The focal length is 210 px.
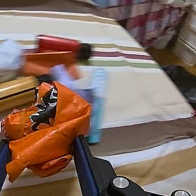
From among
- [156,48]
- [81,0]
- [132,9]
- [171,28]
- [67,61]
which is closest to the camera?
[67,61]

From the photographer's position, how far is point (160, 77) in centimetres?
29.0

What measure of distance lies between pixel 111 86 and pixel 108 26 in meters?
0.16

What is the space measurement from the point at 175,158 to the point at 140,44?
96.1 centimetres

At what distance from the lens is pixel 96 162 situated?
0.311 feet

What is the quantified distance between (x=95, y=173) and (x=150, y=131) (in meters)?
0.14

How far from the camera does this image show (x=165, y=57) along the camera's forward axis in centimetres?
178.2

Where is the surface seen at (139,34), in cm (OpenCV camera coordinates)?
(21.5, -30.4, 99.1)

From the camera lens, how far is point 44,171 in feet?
0.33

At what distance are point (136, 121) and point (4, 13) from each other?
25.6 centimetres

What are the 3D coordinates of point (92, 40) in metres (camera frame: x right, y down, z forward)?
(-0.005, -0.083, 0.302)

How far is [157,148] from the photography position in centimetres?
19.8

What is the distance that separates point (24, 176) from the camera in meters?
0.14

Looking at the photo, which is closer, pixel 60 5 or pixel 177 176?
pixel 177 176

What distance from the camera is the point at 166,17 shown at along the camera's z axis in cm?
127.3

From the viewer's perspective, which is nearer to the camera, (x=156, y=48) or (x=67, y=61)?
(x=67, y=61)

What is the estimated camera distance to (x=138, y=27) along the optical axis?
3.051ft

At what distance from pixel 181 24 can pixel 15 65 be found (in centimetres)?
189.4

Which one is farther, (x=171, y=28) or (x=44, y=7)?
(x=171, y=28)

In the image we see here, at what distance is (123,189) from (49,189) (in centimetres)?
8.1

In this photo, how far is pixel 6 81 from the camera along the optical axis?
0.559ft

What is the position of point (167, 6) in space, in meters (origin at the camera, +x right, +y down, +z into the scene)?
(0.470, -0.552, 1.185)

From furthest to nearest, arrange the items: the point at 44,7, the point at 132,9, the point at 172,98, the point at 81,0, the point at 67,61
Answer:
the point at 132,9 > the point at 81,0 > the point at 44,7 > the point at 172,98 > the point at 67,61
